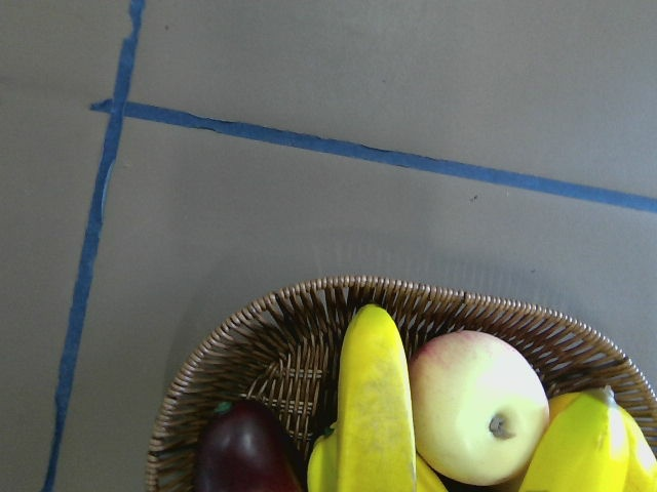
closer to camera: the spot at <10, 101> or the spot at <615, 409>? the spot at <615, 409>
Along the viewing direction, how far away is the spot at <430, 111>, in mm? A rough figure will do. 322 mm
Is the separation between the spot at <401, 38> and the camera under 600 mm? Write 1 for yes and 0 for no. 1
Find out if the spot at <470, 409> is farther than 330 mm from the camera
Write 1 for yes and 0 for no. 0
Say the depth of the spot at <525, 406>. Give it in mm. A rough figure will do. 244 mm
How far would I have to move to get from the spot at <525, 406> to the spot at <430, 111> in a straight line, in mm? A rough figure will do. 193 mm
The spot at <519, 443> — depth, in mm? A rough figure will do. 241 mm
